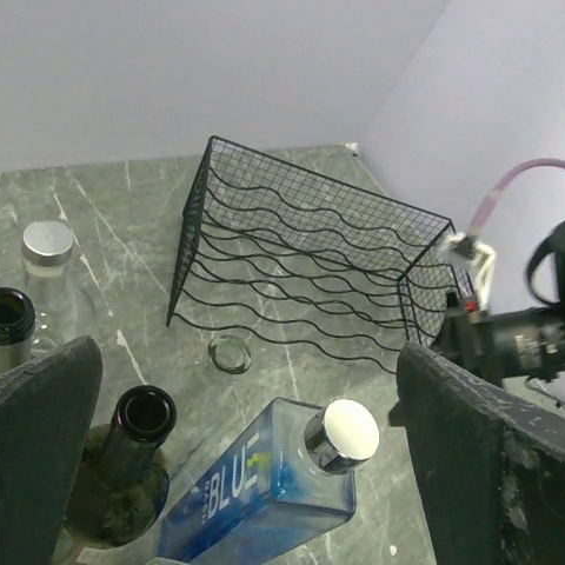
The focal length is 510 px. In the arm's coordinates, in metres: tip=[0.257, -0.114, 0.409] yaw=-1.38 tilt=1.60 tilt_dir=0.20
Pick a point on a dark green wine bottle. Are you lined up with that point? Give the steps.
Dark green wine bottle: pixel (117, 500)
Going straight down, the gripper lands at: (116, 533)
Offset right in the image ≈ -0.004 m
Offset up in the image ≈ 0.014 m
Image right, in the arm's axes = (cos(yaw), sin(yaw)) = (cos(-1.38), sin(-1.38)) = (0.190, -0.982)
Image up, in the arm's axes = (-sin(yaw), cos(yaw)) = (0.982, 0.190)
Move = offset right × image right + offset up × image up = -0.004 × (0.190, -0.982) + 0.014 × (0.982, 0.190) = (0.013, 0.007) m
Target = tip + move = (0.257, -0.114) + (0.013, 0.007) = (0.270, -0.107) m
Length of the move = √(0.013² + 0.007²) = 0.015 m
Lined up (within 0.02 m)? 0.015 < 0.02, so yes
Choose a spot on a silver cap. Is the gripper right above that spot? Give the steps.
Silver cap: pixel (343, 429)
Going straight down, the gripper lands at: (116, 533)
Offset right in the image ≈ 0.085 m
Offset up in the image ≈ 0.028 m
Image right, in the arm's axes = (cos(yaw), sin(yaw)) = (cos(-1.38), sin(-1.38)) = (0.190, -0.982)
Image up, in the arm's axes = (-sin(yaw), cos(yaw)) = (0.982, 0.190)
Move = offset right × image right + offset up × image up = 0.085 × (0.190, -0.982) + 0.028 × (0.982, 0.190) = (0.044, -0.078) m
Target = tip + move = (0.257, -0.114) + (0.044, -0.078) = (0.301, -0.192) m
Length of the move = √(0.044² + (-0.078)²) = 0.090 m
Lined up (within 0.02 m)? 0.090 ≥ 0.02, so no
